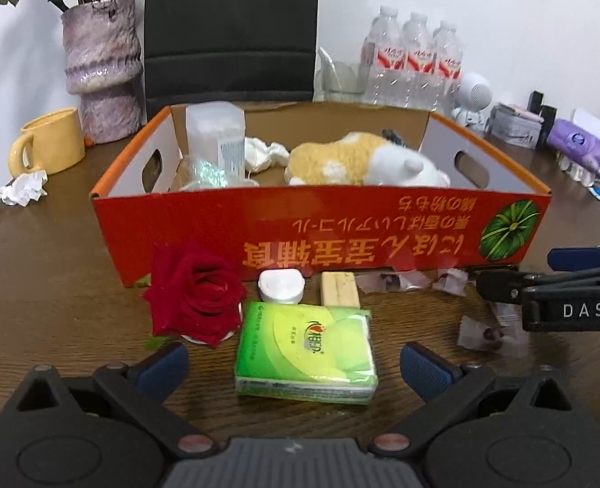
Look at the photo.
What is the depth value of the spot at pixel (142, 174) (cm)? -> Approximately 24.8 cm
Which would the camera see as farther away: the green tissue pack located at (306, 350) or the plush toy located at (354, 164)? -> The plush toy
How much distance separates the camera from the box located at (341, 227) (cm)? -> Approximately 20.3 cm
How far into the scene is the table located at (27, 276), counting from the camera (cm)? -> Approximately 21.3 cm
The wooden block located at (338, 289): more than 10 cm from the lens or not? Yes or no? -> Yes
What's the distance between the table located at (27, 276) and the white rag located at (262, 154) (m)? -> Approximately 0.257 m
